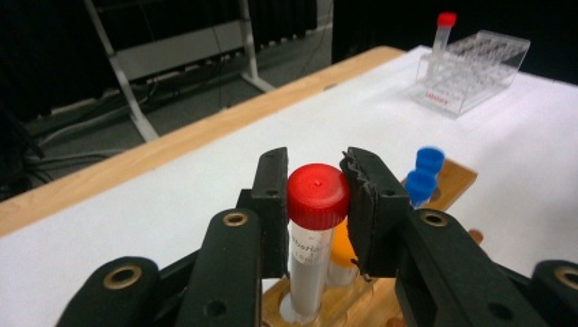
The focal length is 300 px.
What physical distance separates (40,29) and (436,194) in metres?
2.12

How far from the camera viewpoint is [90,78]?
71.70 inches

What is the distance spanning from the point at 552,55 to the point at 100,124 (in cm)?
199.0

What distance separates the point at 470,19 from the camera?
3.040 ft

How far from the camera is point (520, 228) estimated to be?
0.28 meters

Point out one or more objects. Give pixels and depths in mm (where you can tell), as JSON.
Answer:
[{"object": "wooden rack", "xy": [446, 180], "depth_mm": 217}, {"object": "clear tube", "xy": [315, 198]}]

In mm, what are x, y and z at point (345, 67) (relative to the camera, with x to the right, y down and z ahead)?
(121, -208, 635)

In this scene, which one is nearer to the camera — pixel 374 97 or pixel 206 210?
pixel 206 210

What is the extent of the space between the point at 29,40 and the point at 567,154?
220.7 centimetres

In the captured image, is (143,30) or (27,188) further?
(143,30)

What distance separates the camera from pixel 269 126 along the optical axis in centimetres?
44.1

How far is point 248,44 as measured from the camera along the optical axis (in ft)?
5.83

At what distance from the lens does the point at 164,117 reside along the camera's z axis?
1.68 metres

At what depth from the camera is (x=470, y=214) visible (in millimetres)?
298

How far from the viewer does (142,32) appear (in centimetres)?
176.5

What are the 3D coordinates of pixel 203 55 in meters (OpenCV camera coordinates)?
(-0.496, -0.635, 1.719)

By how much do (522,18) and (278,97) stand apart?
762 mm

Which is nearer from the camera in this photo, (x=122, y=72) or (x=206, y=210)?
(x=206, y=210)
